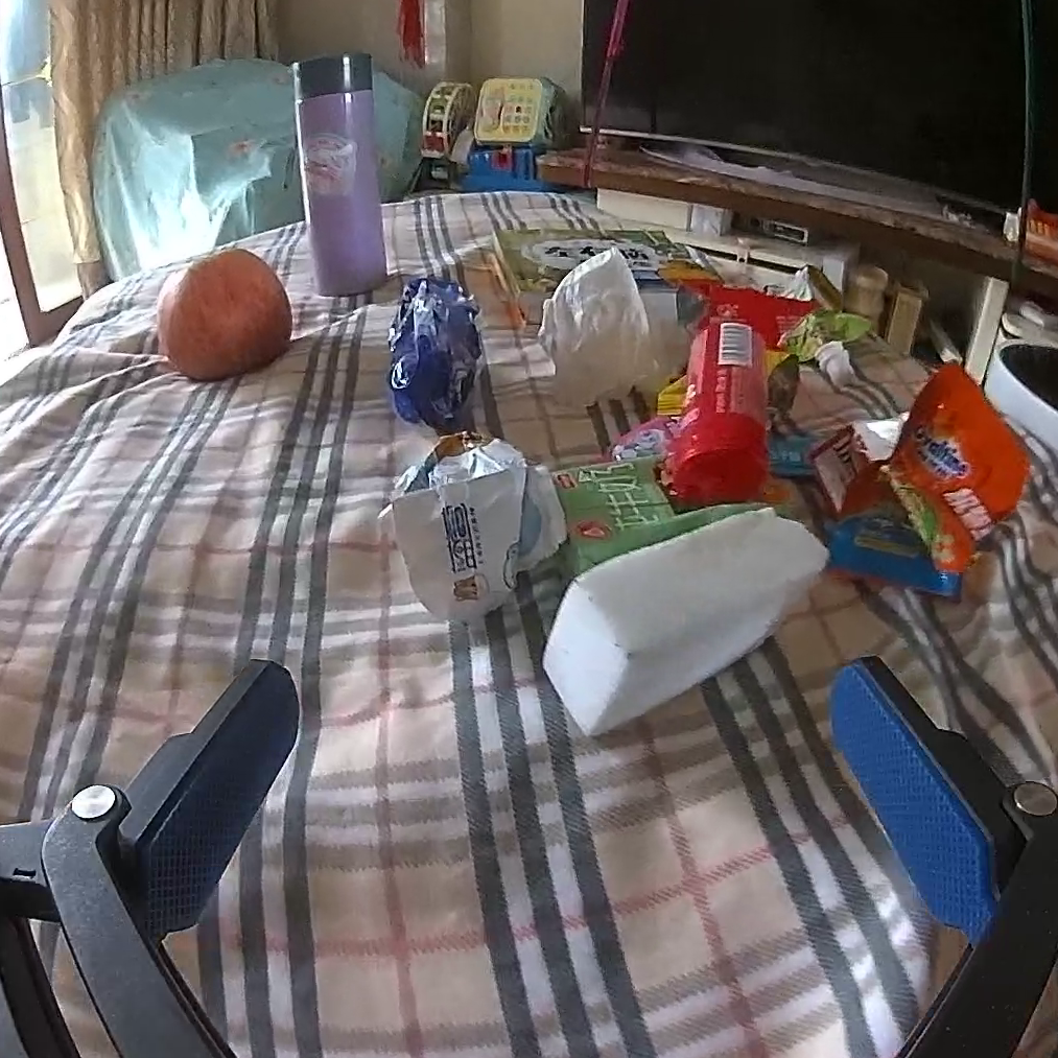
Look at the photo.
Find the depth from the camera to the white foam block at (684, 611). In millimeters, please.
About 178 millimeters.
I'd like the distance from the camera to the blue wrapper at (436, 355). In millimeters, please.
About 320 millimeters from the camera.
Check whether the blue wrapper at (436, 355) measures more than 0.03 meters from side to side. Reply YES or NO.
YES.
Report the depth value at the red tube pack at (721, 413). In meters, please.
About 0.250 meters.
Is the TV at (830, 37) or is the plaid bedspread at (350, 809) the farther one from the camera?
The TV, it's more distant.
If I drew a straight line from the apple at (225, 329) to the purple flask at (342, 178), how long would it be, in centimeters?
Approximately 16.8 centimeters.
